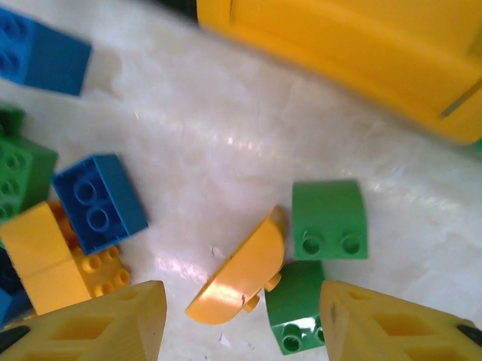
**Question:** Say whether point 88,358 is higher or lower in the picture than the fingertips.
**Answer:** Lower.

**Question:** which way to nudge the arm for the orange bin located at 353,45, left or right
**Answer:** Right.

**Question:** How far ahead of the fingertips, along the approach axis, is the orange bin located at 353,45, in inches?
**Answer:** 1.8 in.

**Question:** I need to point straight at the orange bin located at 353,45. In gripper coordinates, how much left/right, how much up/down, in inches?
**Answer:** Right 1.6 in, up 2.8 in.

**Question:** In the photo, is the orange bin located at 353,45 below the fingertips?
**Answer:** No.

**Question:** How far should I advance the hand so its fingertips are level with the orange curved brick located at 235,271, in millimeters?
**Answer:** 35 mm.

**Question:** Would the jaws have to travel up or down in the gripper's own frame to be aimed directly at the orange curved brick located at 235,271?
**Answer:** Down.

